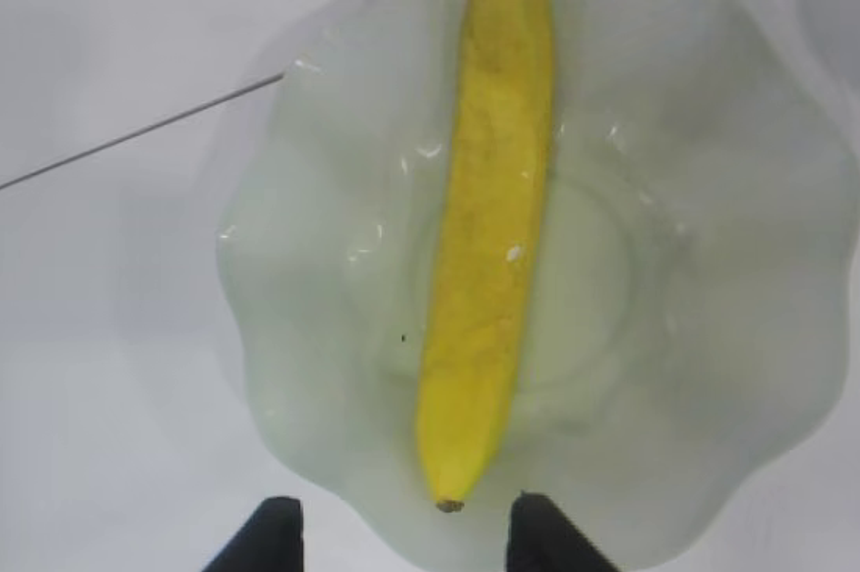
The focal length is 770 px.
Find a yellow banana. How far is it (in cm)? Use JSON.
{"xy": [485, 268], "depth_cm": 28.5}
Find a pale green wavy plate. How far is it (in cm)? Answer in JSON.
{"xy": [702, 311], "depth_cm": 29.3}
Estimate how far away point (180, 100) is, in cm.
34.6
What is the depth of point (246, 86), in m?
0.341
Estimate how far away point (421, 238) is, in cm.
32.0
